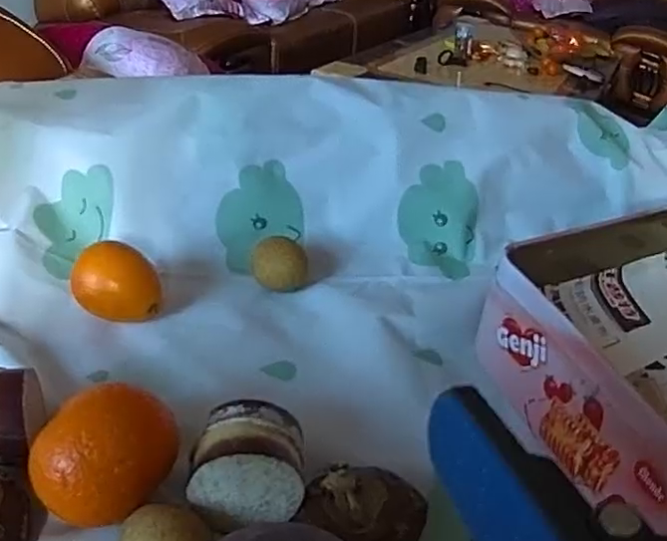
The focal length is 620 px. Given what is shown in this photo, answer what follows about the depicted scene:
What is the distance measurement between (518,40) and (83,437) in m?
2.324

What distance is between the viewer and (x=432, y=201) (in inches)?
12.23

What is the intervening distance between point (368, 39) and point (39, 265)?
2.895m

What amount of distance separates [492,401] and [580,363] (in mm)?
50

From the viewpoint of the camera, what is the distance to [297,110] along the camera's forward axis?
324 mm

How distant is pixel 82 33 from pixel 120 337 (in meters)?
1.286

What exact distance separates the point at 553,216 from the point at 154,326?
0.219 meters

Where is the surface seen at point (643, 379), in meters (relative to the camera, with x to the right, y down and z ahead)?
(0.141, 0.049, 0.245)

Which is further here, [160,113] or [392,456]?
[160,113]

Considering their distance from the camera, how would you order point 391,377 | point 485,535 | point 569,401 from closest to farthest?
1. point 485,535
2. point 569,401
3. point 391,377

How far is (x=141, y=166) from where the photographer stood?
0.980ft

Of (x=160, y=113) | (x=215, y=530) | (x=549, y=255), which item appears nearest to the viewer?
(x=215, y=530)

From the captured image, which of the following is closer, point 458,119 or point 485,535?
point 485,535

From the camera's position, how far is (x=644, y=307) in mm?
285

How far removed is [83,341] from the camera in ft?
0.782

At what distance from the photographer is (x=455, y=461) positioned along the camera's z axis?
0.102m

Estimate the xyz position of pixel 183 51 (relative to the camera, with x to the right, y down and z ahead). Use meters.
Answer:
(-0.339, -0.518, 1.344)

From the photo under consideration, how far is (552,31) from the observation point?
2.157 meters

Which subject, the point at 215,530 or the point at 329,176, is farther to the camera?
the point at 329,176

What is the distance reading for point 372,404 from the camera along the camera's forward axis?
223 mm

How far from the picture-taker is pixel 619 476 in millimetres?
177

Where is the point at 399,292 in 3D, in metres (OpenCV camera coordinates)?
(0.031, 0.010, 0.281)

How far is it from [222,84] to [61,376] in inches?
7.38
